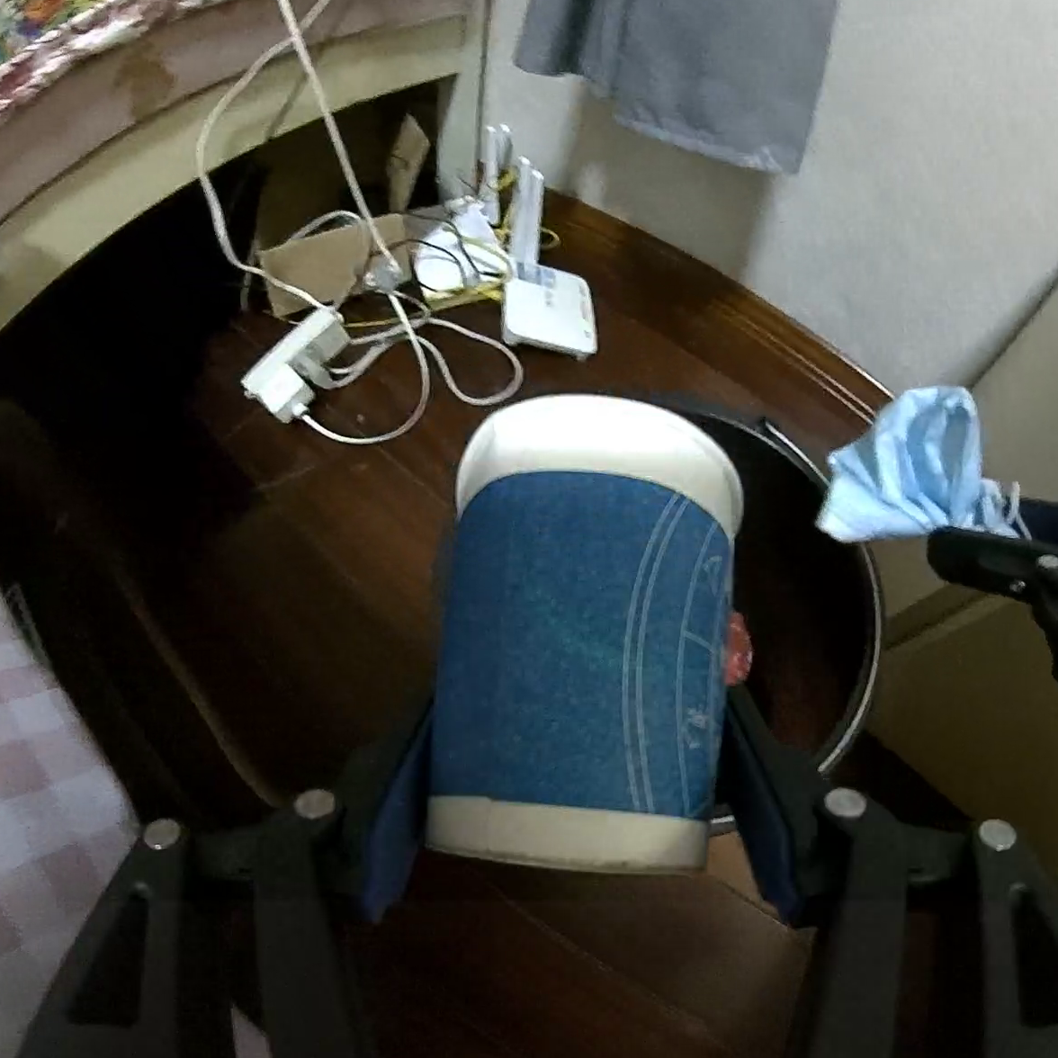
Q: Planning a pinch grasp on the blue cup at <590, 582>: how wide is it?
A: 5.2 centimetres
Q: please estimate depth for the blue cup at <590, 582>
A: 9.1 centimetres
